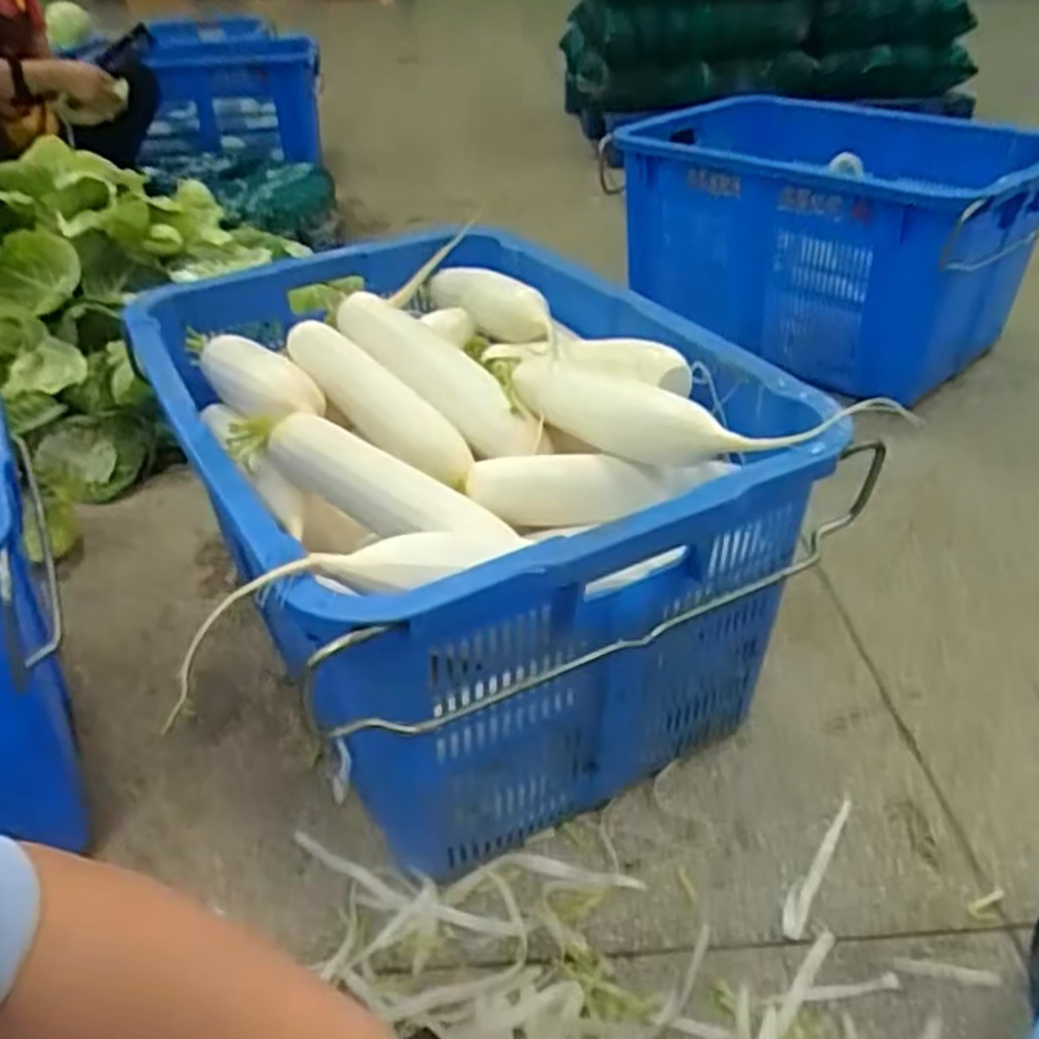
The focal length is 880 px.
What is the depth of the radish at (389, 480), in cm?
76.0
